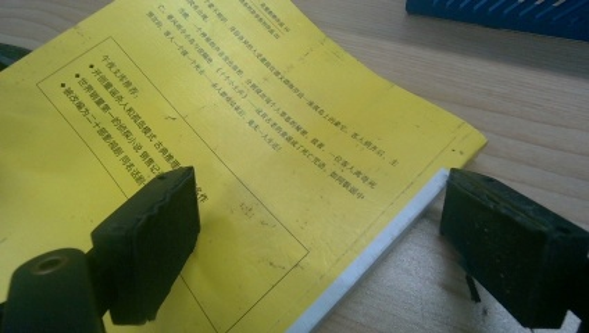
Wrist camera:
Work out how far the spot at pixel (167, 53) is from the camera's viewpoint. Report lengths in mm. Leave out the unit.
135
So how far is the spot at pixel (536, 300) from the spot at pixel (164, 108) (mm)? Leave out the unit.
126
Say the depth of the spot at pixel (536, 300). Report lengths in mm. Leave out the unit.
60
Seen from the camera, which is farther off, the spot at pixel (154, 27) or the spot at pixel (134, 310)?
spot at pixel (154, 27)
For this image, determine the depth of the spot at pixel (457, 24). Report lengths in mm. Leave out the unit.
154
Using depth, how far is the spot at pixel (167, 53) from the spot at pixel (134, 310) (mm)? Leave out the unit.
113
